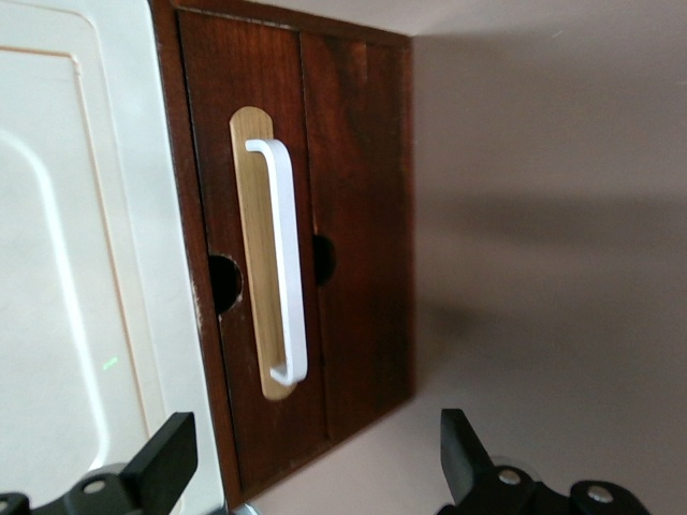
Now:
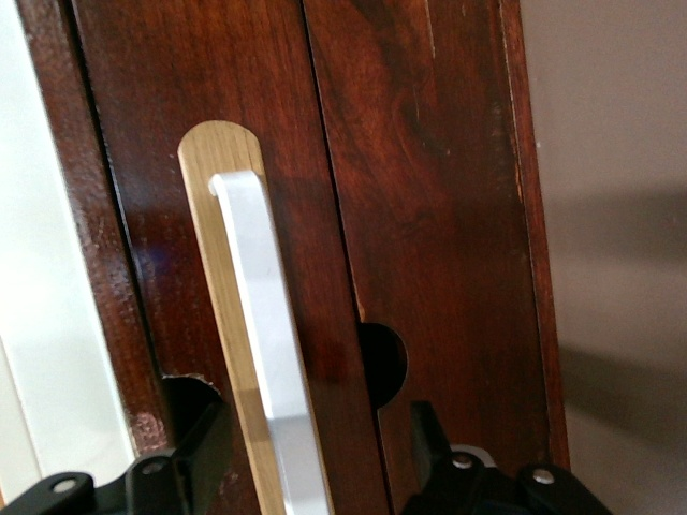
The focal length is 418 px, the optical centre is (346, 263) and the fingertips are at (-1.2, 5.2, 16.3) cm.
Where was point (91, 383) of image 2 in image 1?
[174, 253]
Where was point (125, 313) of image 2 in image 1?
[194, 213]
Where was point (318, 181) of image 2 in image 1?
[299, 149]
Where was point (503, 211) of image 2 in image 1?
[393, 179]
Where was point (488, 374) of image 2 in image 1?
[378, 275]
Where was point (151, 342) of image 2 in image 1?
[206, 233]
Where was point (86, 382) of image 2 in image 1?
[171, 252]
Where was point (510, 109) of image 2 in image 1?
[401, 119]
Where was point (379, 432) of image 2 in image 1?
[318, 301]
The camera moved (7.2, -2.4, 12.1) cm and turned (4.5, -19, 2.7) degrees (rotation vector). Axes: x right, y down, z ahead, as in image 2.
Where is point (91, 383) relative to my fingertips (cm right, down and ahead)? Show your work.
Same point in image 1: (174, 253)
Lens distortion: small
Without the rotation = (174, 253) rotated by (-4.5, 19, -2.7) degrees = (322, 290)
Shift in x = 322 - 91 = 231 px
Pixels from centre = 322 - 346 = -24 px
Depth = (focal length * move right - pixels from centre * move ahead) / shift = (418 * 7.2 - (-24) * 12.1) / 231 = (3009.6 - (-290.4)) / 231 = 3300 / 231 = 14.3 cm
Right of the camera = (x - centre x) * depth / focal length = (91 - 346) * 14.3 / 418 = -8.7 cm
Down from the camera = (y - centre y) * depth / focal length = (383 - 263) * 14.3 / 418 = 4.1 cm
From the fingertips = (right, down, depth) - fingertips = (-8.7, 4.1, 14.3) - (-1.2, 5.2, 16.3) = (-7.5, -1.1, -2.0) cm
Between the fingers? no
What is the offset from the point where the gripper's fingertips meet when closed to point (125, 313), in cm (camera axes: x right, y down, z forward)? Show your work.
Same point in image 1: (194, 213)
Lens distortion: small
Without the rotation = (194, 213) rotated by (-4.5, 19, -2.7) degrees = (338, 252)
Shift in x = 338 - 125 = 213 px
Pixels from centre = 338 - 346 = -8 px
Depth = (focal length * move right - pixels from centre * move ahead) / shift = (418 * 7.2 - (-8) * 12.1) / 213 = (3009.6 - (-96.8)) / 213 = 3106.4 / 213 = 14.6 cm
Right of the camera = (x - centre x) * depth / focal length = (125 - 346) * 14.6 / 418 = -7.7 cm
Down from the camera = (y - centre y) * depth / focal length = (313 - 263) * 14.6 / 418 = 1.7 cm
From the fingertips = (right, down, depth) - fingertips = (-7.7, 1.7, 14.6) - (-1.2, 5.2, 16.3) = (-6.5, -3.5, -1.7) cm
Between the fingers? no
